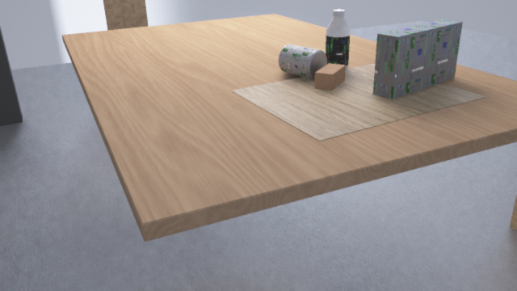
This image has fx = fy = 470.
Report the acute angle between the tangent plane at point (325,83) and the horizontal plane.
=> 90 degrees
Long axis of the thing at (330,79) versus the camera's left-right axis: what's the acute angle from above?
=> 62 degrees
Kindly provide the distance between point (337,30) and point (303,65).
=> 139mm
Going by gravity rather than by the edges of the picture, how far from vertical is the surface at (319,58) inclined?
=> 0 degrees
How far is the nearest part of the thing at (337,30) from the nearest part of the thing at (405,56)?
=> 176mm
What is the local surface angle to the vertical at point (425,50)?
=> 0 degrees
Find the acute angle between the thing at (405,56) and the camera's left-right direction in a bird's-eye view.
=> 39 degrees
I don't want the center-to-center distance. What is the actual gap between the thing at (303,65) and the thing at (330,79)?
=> 13mm
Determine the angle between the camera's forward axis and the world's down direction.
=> 66 degrees
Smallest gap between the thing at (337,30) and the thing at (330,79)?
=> 64mm
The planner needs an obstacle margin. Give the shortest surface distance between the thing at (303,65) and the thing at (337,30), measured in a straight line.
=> 40mm
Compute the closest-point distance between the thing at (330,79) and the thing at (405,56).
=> 93mm
